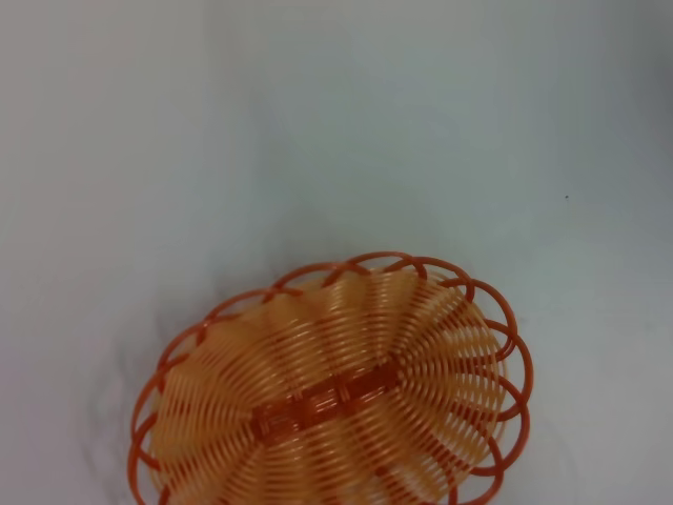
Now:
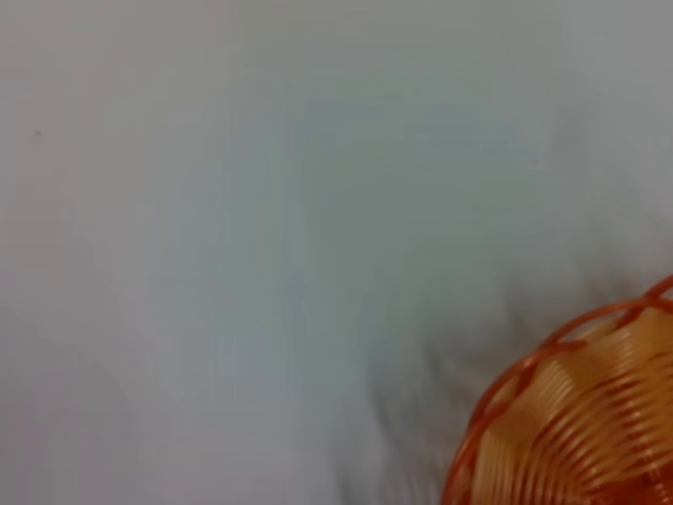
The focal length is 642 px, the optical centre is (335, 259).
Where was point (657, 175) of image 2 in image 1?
[319, 195]
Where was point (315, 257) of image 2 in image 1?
[83, 248]
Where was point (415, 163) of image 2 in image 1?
[155, 182]
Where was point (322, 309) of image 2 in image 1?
[88, 286]
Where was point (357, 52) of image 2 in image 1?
[110, 97]
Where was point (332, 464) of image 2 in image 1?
[97, 393]
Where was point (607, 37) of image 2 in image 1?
[289, 97]
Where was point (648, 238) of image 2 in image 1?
[312, 238]
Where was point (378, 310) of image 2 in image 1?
[129, 287]
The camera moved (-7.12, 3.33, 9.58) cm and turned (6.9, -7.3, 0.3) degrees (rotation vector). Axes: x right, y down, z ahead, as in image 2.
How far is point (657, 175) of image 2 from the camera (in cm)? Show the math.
In image 1: (319, 195)
Lens distortion: small
Without the rotation = (319, 195) rotated by (-6.9, 7.3, -0.3) degrees = (401, 272)
Parallax in x = 401 - 657 = -256 px
Pixels from centre = 401 - 335 = 66 px
Depth = (focal length · move right - pixels from centre · move ahead) / parallax = (642 · (-7.12) - 66 · 9.58) / (-256) = (-4571.04 - 632.28) / (-256) = -5203.32 / (-256) = 20.3 cm
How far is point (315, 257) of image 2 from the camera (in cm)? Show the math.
In image 1: (83, 248)
Lens distortion: small
Without the rotation = (83, 248) rotated by (-6.9, 7.3, -0.3) degrees = (173, 326)
Parallax in x = 173 - 315 = -142 px
Pixels from centre = 173 - 335 = -162 px
Depth = (focal length · move right - pixels from centre · move ahead) / parallax = (642 · (-7.12) - (-162) · 9.58) / (-142) = (-4571.04 - (-1551.96)) / (-142) = -3019.08 / (-142) = 21.3 cm
